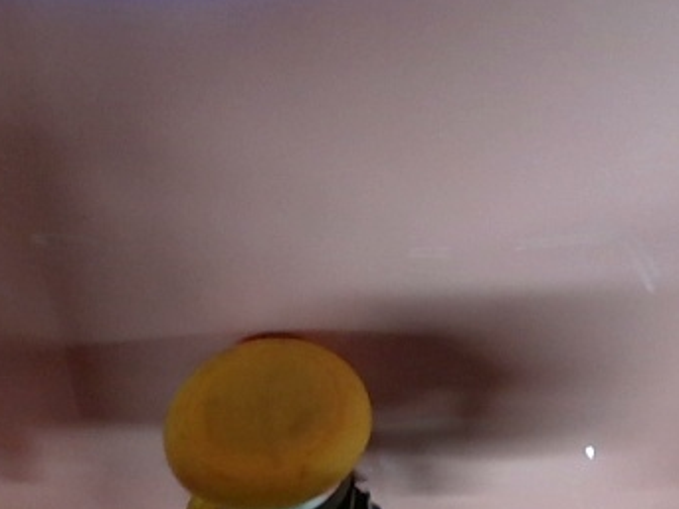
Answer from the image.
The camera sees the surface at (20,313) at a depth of 16 cm.
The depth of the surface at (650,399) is 16 cm.
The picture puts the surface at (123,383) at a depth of 17 cm.
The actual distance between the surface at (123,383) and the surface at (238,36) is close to 8 cm.
